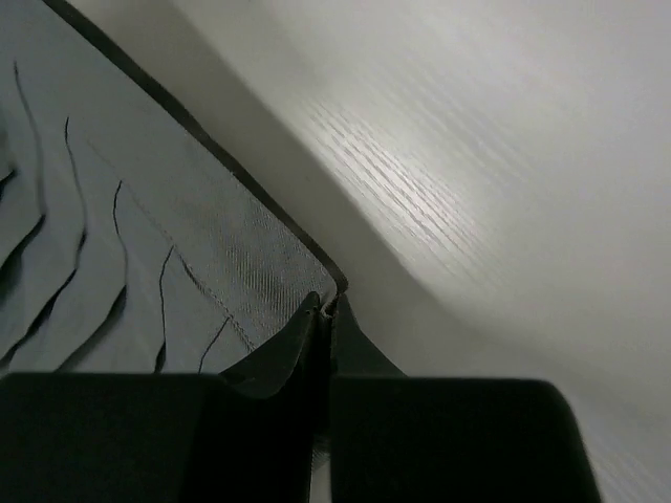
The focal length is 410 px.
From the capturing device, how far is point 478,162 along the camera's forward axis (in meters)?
0.180

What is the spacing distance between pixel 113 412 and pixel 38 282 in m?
0.322

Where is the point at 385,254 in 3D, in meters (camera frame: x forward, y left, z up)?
(0.200, -0.020, -0.003)

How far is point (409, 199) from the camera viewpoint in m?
0.194

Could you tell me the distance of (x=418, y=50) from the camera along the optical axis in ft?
0.628

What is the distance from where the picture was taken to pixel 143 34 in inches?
10.71

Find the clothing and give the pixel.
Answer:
[136,241]

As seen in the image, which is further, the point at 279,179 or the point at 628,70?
the point at 279,179

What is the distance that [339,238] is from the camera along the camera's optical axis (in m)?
0.211

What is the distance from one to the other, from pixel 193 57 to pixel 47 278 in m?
0.180

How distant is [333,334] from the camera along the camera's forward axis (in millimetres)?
101

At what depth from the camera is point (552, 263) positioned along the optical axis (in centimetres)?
16.8

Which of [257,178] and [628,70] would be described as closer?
[628,70]

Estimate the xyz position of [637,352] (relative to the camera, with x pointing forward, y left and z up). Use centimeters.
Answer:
(15.6, -11.2, -4.0)

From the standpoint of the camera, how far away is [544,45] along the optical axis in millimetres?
168

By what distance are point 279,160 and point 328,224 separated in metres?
0.047

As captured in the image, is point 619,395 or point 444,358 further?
point 444,358

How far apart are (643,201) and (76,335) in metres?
0.326
